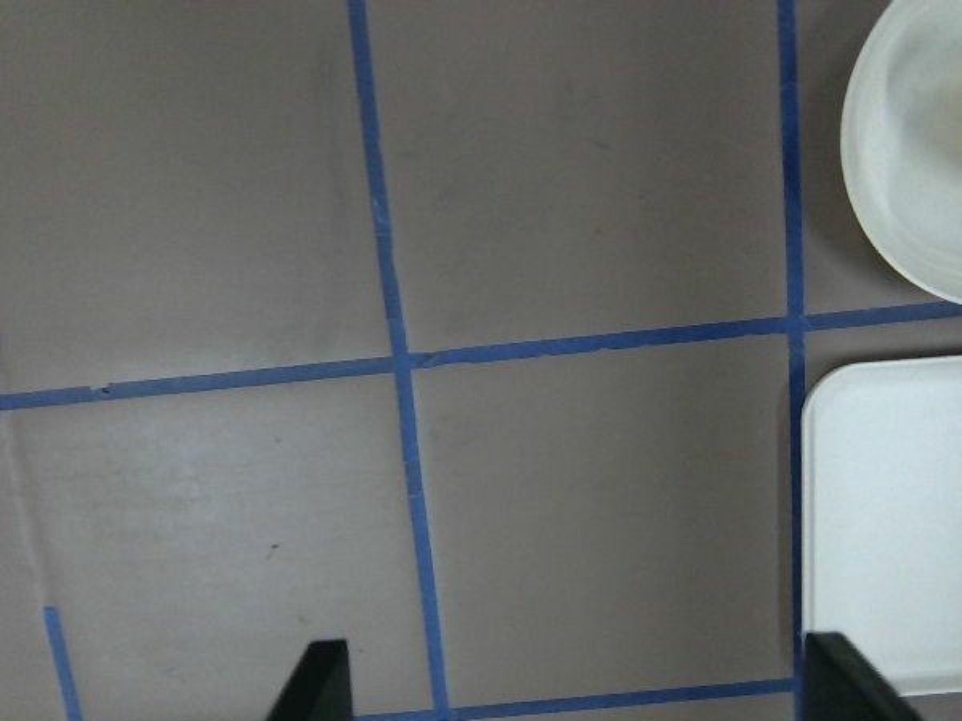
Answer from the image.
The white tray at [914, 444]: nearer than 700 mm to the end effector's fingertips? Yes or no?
yes
